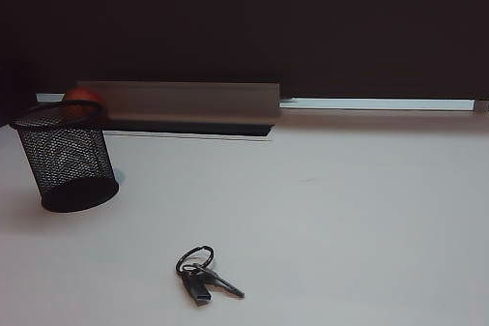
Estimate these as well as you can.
| max dimension of the black basket (inches) | 5 |
| depth to the black basket (inches) | 18 |
